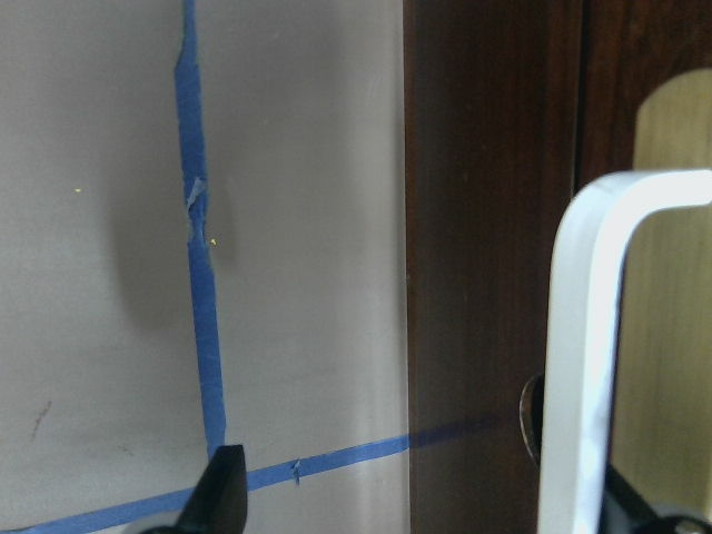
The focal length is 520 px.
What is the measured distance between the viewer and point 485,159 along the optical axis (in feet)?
0.64

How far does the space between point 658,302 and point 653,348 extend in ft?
0.04

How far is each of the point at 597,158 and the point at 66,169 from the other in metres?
0.20

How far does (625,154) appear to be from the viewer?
140 millimetres

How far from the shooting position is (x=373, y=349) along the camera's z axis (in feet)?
0.89

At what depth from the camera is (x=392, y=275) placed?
26.8cm

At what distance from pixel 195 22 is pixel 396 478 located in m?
0.25

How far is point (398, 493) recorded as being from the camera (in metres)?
0.29

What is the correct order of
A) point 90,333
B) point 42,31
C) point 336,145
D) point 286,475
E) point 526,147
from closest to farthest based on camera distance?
point 526,147
point 42,31
point 90,333
point 336,145
point 286,475

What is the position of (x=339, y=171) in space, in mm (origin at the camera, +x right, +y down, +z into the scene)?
(-9, -47, 248)

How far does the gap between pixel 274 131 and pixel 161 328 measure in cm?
10.2

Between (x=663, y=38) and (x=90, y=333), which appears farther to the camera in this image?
(x=90, y=333)

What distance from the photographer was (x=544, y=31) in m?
0.16

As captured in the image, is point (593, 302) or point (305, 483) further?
point (305, 483)

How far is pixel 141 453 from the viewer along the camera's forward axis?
0.777 ft

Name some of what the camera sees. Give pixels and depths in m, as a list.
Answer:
- drawer (605, 78): 0.143 m

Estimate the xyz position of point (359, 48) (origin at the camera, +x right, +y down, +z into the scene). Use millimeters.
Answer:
(0, -103, 241)

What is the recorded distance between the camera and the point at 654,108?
4.98 inches
